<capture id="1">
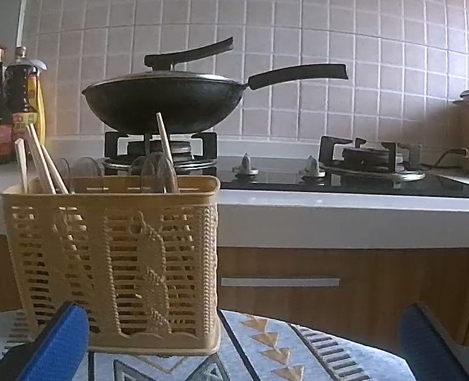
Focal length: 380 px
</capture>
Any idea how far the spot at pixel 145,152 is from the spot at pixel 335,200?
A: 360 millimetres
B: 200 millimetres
A
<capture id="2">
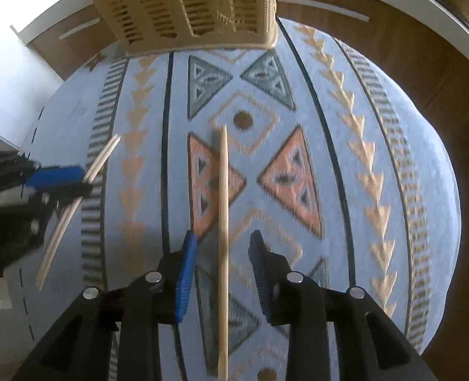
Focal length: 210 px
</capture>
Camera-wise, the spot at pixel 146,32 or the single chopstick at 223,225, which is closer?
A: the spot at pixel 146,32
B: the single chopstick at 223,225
B
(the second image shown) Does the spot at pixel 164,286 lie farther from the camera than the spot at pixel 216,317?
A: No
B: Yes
A
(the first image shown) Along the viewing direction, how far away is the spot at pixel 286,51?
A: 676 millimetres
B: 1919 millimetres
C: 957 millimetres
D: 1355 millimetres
C
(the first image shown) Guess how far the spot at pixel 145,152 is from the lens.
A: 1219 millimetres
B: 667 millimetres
B
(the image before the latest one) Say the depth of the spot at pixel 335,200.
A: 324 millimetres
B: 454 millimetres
B
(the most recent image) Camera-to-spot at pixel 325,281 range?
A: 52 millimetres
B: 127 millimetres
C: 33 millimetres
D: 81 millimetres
B
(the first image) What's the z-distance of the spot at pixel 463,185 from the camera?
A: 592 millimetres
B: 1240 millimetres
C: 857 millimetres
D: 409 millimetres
A
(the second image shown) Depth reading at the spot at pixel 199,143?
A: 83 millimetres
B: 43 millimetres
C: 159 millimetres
C
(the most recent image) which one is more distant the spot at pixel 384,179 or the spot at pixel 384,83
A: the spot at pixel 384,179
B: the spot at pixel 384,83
B
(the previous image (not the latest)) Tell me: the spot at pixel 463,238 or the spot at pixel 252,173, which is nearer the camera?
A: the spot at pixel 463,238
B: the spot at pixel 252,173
A
